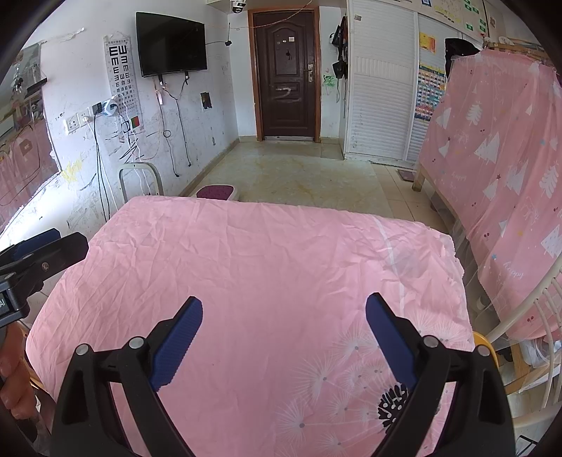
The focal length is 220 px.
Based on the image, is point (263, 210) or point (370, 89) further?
point (370, 89)

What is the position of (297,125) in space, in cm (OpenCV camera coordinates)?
(21.5, -158.3, 270.2)

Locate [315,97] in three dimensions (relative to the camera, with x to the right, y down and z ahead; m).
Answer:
(0.449, -1.867, 2.372)

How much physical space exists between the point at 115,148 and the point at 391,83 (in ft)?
8.232

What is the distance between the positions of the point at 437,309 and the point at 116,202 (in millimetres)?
1478

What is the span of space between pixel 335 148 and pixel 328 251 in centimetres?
276.2

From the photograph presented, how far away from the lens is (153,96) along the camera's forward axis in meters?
1.097

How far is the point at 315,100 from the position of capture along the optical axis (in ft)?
7.922

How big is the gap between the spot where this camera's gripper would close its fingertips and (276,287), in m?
0.087

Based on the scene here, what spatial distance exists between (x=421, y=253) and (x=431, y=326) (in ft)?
0.330

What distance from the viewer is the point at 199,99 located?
1713mm

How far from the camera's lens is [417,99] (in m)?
1.655

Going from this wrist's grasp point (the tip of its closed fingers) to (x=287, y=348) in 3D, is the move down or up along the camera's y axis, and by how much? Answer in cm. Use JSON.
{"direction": "down", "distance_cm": 5.5}

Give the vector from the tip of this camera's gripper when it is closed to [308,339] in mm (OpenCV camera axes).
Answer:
(22, 50, 42)

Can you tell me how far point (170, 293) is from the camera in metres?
0.212

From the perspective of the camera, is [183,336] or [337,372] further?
[337,372]

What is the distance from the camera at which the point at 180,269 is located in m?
0.238

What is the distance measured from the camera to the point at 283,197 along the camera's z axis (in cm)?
175.2

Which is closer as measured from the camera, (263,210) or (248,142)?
(263,210)

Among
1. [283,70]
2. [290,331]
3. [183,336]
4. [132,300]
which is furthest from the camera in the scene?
[283,70]

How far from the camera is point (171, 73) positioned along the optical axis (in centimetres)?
118.6

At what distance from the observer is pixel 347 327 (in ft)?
0.575

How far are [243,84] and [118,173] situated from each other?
2.493 m

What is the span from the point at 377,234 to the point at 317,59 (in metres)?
2.878

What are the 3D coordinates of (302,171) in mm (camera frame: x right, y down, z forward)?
(209, -680, 2098)

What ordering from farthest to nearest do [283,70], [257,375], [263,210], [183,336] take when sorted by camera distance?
[283,70]
[263,210]
[257,375]
[183,336]

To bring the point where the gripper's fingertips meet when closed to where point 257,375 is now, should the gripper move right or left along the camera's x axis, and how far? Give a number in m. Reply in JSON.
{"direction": "left", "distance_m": 0.020}
